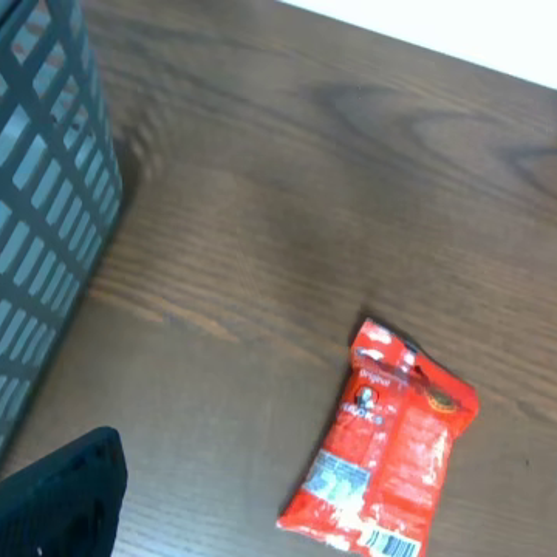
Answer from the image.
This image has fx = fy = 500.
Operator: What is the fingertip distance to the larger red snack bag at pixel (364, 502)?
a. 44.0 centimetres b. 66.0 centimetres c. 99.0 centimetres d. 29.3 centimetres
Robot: d.
